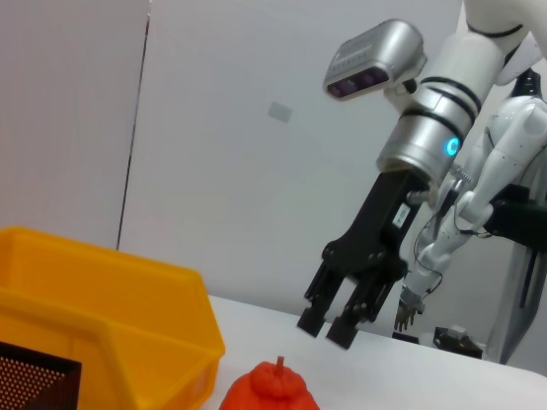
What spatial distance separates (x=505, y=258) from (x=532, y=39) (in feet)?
2.926

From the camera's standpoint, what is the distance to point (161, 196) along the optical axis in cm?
82.6

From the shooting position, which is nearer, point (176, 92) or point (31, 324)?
point (31, 324)

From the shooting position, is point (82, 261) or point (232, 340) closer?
point (82, 261)

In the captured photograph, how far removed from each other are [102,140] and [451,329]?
1740 mm

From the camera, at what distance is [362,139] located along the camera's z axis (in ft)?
2.539

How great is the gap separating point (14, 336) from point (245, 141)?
17.80 inches

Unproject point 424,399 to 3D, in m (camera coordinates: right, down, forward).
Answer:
(0.151, 0.196, 0.608)

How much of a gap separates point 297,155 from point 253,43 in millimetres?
155

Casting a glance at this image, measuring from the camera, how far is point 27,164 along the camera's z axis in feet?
2.558

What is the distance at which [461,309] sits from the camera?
2.422 meters

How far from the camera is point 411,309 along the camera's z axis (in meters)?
1.952

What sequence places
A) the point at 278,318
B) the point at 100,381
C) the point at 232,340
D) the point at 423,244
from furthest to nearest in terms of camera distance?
the point at 423,244, the point at 278,318, the point at 232,340, the point at 100,381

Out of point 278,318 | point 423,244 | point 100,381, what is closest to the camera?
point 100,381

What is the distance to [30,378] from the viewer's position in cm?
34.3

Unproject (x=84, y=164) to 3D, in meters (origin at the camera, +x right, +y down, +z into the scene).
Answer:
(-0.236, -0.051, 0.758)

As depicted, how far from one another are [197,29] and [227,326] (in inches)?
15.11

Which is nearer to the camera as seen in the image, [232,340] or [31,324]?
[31,324]

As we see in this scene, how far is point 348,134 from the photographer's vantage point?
77.6cm

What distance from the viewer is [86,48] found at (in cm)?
74.1

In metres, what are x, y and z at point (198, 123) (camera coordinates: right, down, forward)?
(-0.099, -0.110, 0.805)

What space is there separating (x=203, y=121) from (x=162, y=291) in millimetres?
352

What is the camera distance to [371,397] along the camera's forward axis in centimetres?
59.5
